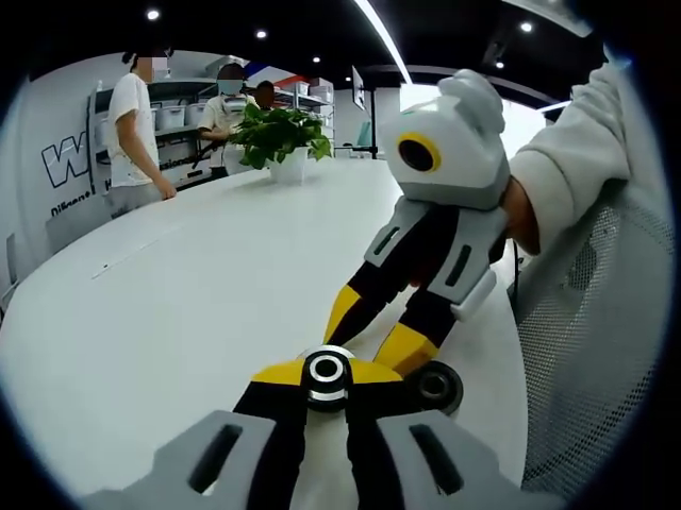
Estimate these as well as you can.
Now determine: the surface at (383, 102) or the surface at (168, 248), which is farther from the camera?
the surface at (383, 102)
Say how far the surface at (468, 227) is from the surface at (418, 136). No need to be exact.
about 61 mm
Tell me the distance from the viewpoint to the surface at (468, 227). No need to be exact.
about 118 mm
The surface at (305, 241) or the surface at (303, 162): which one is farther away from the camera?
the surface at (303, 162)
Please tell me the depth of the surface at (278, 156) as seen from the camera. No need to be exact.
about 674 mm
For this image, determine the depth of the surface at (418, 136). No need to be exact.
about 103 mm
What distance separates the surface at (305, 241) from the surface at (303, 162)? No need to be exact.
about 535 mm
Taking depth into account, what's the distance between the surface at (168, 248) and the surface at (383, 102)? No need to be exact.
about 5418 mm
